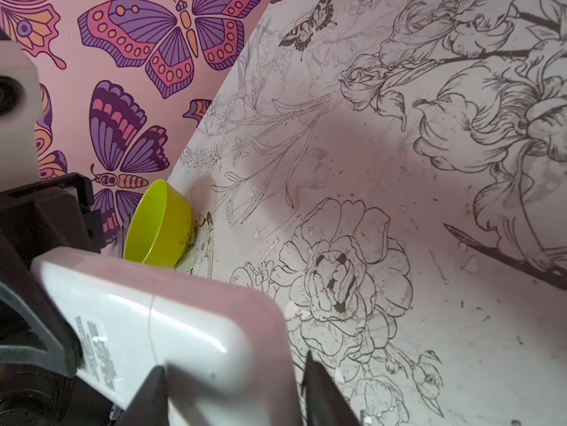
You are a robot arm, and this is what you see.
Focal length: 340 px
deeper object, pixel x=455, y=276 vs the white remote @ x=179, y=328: Pixel x=455, y=276
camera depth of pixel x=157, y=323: 9.1 centimetres
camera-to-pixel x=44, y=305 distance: 12.7 centimetres
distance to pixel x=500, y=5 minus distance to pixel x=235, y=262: -11.3 centimetres
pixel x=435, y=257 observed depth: 19.4 centimetres
